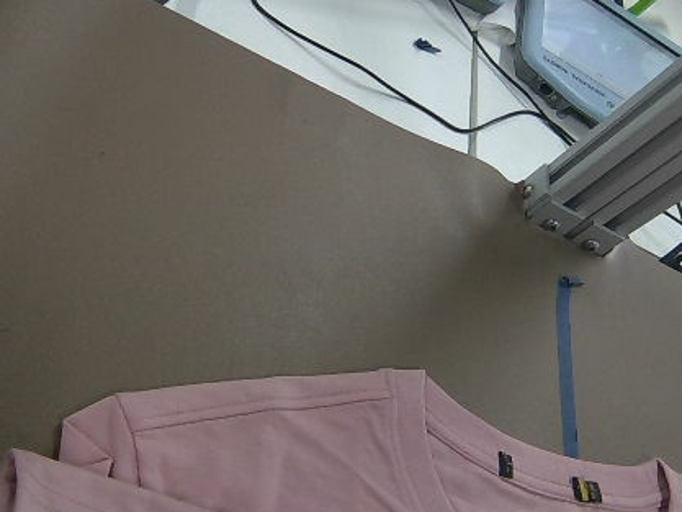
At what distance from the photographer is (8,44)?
35.6 cm

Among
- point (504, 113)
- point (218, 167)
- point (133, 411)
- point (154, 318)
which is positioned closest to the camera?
point (133, 411)

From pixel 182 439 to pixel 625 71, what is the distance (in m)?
0.715

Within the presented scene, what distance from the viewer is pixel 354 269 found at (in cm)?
39.5

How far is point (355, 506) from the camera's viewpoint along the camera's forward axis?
328mm

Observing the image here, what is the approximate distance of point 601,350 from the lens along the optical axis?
1.513 ft

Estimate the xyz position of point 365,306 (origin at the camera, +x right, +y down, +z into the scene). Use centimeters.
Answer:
(1.2, 2.6, 38.7)

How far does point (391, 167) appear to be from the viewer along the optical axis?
0.449 meters

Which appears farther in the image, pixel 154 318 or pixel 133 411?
pixel 154 318

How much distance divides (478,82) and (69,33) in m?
0.456

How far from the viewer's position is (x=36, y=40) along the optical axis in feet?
1.197

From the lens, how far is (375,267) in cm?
40.4

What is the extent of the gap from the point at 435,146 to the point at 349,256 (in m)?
0.120

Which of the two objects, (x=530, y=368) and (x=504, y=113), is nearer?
(x=530, y=368)

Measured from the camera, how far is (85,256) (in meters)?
0.322

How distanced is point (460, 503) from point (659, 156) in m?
0.221

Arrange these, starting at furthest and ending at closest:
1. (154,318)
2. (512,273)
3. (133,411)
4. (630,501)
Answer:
(512,273), (630,501), (154,318), (133,411)

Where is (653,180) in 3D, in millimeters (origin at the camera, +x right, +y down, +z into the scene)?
(180, -43, 443)

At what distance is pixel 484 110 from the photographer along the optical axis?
0.721 m

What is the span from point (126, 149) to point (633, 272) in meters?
0.343

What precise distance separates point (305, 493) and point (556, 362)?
0.185m

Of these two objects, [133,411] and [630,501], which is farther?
[630,501]

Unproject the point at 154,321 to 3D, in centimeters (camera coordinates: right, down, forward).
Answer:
(-8.0, 2.8, 32.3)
